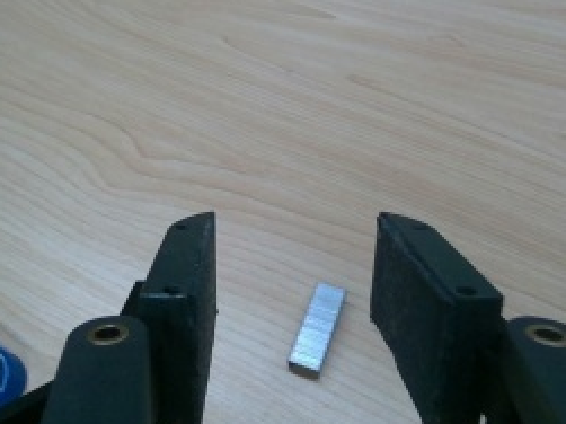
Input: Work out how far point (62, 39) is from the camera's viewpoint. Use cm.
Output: 33.5 cm from the camera.
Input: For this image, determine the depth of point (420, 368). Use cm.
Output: Somewhere near 7.9 cm.
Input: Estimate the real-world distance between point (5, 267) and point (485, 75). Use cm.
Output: The distance is about 27.2 cm.
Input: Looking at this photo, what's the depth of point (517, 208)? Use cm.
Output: About 22.7 cm.
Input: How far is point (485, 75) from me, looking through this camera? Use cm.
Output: I'd estimate 28.3 cm.
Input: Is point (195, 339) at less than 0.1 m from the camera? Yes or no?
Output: Yes.
